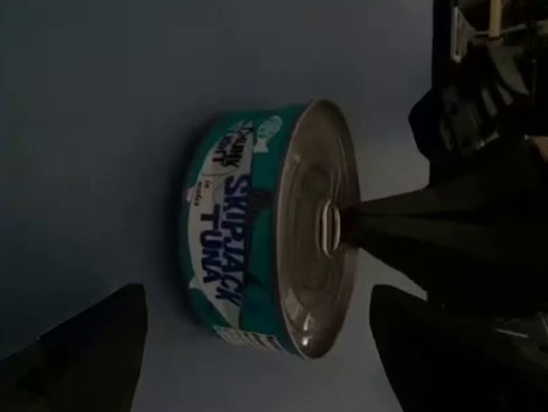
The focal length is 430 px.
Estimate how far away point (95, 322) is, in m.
0.08
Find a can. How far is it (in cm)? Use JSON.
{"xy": [272, 182], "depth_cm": 12.8}
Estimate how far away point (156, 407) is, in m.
0.14
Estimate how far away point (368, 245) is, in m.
0.18
